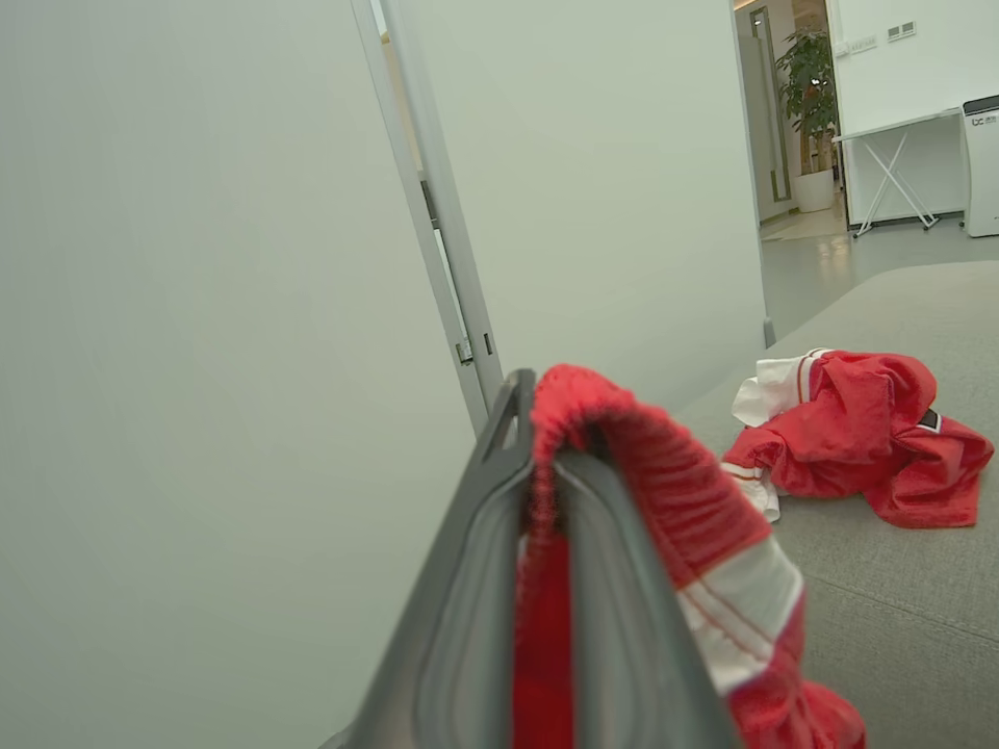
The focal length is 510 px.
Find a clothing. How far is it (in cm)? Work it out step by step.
Location: (843, 435)
Opposite edges: (852, 493), (872, 354)
Size in the image = √((872 - 852)² + (493 - 354)²) = 140 px
Real size ≈ 12.0 cm
Distance = focal length · real size / size in the image = 510 · 12.0 / 140 = 43.7 cm
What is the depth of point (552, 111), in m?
0.859
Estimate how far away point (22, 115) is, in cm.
43.9
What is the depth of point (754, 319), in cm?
136.2
